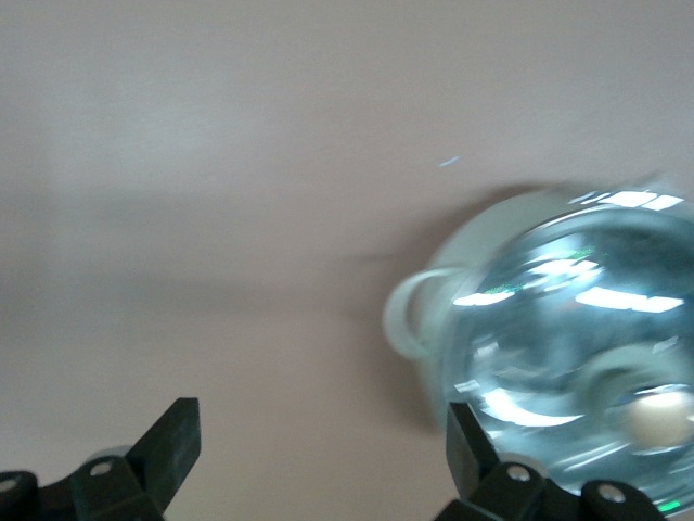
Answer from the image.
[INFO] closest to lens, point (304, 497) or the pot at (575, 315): pot at (575, 315)
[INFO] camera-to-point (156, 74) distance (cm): 39.5
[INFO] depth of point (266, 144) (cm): 40.1
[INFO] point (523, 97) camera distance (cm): 37.7
